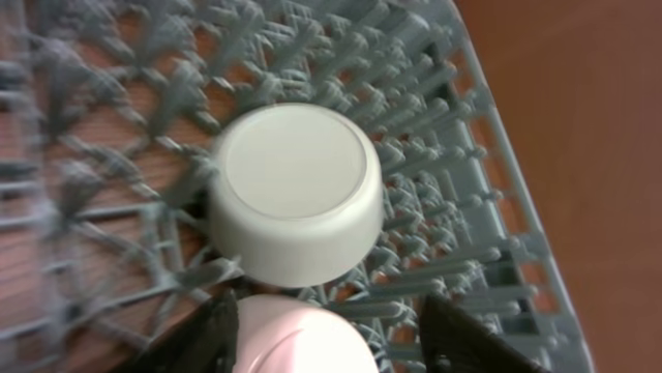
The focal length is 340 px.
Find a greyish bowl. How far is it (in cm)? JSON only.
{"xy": [295, 192], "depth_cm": 17.5}
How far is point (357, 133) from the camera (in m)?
0.202
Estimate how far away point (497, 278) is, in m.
0.392
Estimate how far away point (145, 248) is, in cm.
20.6
